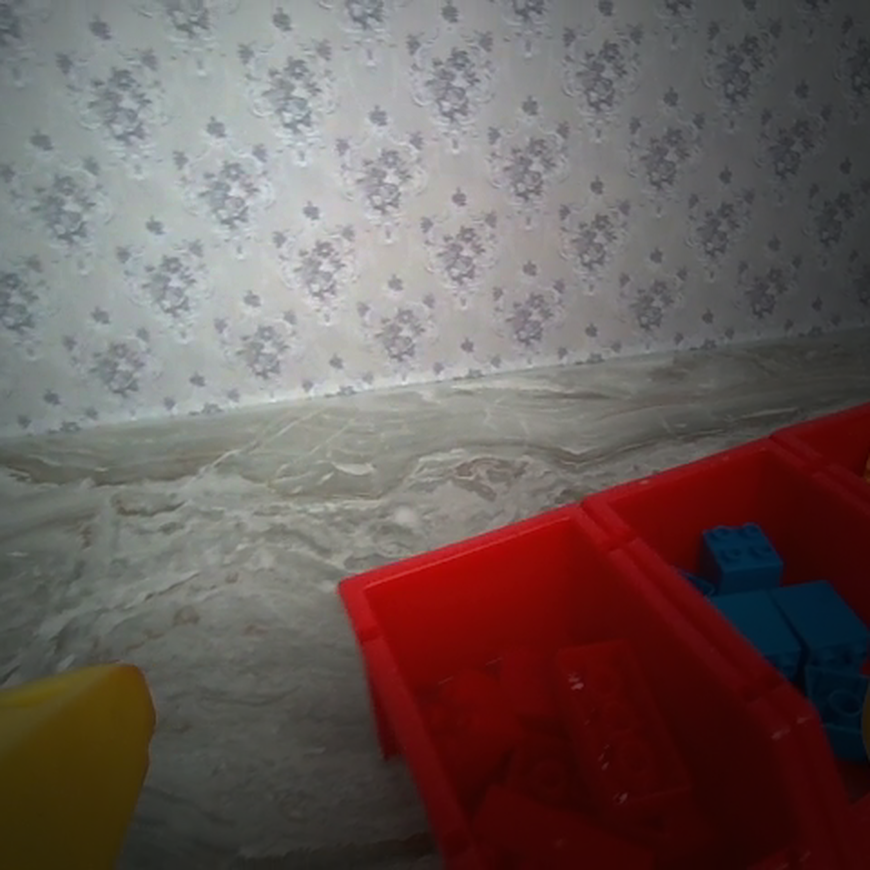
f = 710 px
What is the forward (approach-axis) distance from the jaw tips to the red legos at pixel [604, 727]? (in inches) 5.0
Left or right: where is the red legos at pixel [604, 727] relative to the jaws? right
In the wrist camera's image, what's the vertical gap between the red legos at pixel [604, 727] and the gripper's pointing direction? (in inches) 5.7 down
